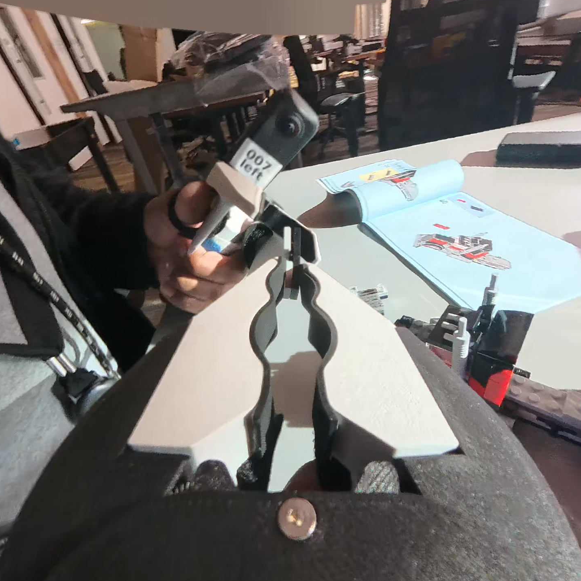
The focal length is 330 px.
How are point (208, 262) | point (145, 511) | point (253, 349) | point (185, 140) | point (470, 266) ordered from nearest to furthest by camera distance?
point (145, 511)
point (253, 349)
point (208, 262)
point (470, 266)
point (185, 140)

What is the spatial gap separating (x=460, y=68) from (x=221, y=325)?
1.452 meters

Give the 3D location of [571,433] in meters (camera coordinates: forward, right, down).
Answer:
(0.157, 0.138, 0.070)

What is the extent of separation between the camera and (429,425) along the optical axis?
2.69 inches

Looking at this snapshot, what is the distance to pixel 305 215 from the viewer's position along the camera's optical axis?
0.429 metres

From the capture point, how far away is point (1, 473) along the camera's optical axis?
0.532ft

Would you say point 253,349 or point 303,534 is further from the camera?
point 253,349

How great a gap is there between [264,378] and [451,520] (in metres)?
0.045

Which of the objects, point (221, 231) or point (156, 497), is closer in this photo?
point (156, 497)

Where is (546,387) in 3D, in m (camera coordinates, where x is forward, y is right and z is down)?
(0.169, 0.135, 0.051)

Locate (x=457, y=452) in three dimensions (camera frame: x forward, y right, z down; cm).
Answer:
(6.4, 3.3, 3.2)

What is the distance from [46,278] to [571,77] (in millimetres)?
1464

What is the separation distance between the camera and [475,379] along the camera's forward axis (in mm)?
162

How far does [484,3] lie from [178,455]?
4.958 ft

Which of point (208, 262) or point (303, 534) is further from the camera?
point (208, 262)

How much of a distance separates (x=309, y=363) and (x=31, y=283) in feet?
0.605

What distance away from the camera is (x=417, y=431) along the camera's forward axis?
0.221ft

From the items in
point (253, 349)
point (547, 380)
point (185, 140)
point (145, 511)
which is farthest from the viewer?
point (185, 140)

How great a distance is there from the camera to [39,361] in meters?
0.194

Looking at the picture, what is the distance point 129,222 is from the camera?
0.312 metres

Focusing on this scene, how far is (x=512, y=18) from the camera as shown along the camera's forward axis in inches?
40.01

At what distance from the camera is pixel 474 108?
1172mm

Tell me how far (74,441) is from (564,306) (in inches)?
11.31
